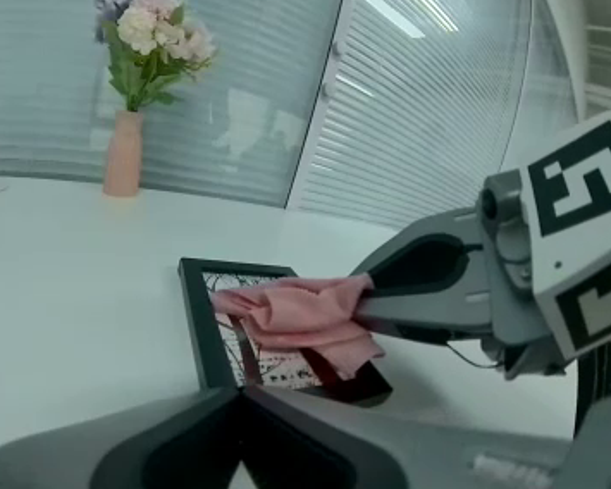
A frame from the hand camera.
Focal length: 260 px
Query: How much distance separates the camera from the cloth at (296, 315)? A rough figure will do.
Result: 0.16 m
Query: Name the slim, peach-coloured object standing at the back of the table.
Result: It is a vase holding flowers.
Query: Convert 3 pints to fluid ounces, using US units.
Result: 3 US pints is 48 US fluid ounces.
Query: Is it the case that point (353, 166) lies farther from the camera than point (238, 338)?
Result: yep
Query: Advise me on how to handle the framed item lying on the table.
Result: Hold it by the frame edges and avoid pressing on the middle.
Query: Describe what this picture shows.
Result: A gripper holds a pink cloth over a dark-framed picture lying on a white table, with a vase of flowers near a glass partition with blinds behind it.
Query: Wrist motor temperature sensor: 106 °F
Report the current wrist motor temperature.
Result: The wrist motor temperature is 106 °F.
